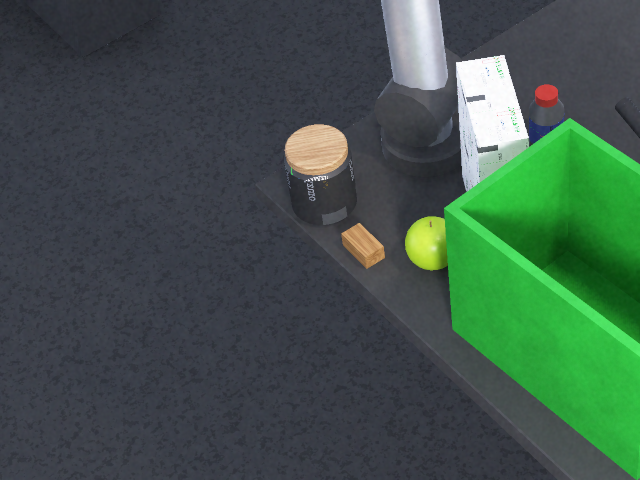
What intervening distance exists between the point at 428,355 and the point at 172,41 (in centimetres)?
159.8

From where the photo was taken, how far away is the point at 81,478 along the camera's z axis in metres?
2.58

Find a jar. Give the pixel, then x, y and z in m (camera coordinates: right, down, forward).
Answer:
(320, 174), at (0.001, -0.083, 1.940)

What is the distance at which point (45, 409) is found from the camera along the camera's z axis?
2685mm

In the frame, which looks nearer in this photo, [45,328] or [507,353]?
[507,353]

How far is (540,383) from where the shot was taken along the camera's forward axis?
1.77 m

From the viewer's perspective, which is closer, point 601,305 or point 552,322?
point 552,322

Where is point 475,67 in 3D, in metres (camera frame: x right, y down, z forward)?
(0.191, -0.212, 1.885)

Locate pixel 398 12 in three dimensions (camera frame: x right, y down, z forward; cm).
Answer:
(9.6, -27.9, 187.6)

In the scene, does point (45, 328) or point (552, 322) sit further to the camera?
point (45, 328)

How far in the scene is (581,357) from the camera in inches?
64.98

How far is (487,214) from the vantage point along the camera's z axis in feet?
5.77

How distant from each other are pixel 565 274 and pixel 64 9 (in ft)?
5.39

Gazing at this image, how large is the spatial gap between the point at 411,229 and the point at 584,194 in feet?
0.74

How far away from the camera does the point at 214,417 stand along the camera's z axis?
103.70 inches

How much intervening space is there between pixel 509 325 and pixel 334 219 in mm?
346

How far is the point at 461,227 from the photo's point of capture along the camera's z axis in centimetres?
170.5

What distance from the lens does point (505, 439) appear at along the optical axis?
2.54m
